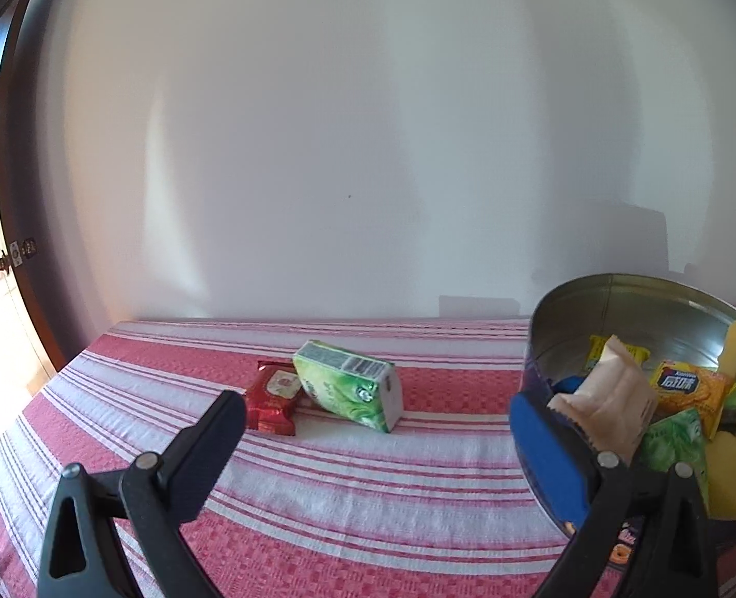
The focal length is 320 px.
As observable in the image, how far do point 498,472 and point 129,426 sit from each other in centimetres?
31.9

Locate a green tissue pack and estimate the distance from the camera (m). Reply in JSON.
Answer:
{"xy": [350, 392], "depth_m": 0.197}

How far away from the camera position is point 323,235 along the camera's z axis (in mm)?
334

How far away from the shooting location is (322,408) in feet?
0.784

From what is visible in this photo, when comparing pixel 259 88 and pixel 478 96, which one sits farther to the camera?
pixel 259 88

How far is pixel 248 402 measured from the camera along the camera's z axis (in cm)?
21.4

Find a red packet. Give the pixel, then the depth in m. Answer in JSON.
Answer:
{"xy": [273, 405], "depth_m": 0.212}

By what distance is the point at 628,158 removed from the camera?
0.715 ft

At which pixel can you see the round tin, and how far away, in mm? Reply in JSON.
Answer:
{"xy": [557, 312], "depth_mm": 227}

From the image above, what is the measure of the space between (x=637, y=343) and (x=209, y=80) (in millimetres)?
540

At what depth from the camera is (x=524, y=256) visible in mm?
294

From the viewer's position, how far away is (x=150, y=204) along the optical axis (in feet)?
1.193

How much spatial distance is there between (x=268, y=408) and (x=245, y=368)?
0.338 ft

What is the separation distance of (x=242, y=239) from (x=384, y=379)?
0.262m

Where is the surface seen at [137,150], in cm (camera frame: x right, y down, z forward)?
(-33.4, -21.4, 32.9)

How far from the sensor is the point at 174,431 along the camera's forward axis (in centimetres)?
22.1

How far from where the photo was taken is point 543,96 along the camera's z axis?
0.219 meters

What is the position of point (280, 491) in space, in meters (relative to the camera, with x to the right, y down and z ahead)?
(-0.057, 0.123, 0.171)

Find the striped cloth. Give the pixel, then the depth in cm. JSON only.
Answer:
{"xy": [334, 477], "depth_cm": 17.9}

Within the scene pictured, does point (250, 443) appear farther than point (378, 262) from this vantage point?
No

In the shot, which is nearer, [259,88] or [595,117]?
[595,117]
